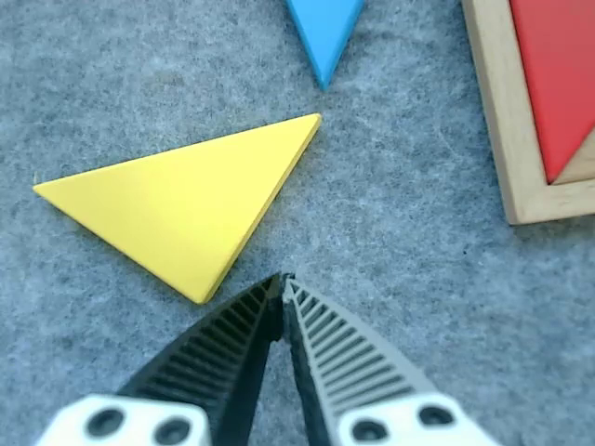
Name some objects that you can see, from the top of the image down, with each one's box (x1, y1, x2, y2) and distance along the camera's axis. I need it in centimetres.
- blue triangle block: [287, 0, 364, 90]; 12.3 cm
- red triangle block: [510, 0, 595, 182]; 11.5 cm
- wooden puzzle tray: [462, 0, 595, 224]; 11.5 cm
- yellow triangle block: [33, 114, 321, 303]; 12.4 cm

